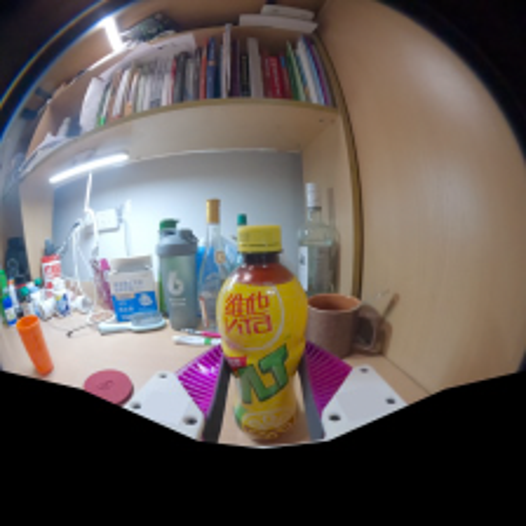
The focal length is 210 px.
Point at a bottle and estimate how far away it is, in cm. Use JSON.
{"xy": [261, 308], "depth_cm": 10.0}
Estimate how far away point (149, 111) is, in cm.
26.3
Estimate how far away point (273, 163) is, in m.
0.69
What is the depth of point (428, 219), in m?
0.20
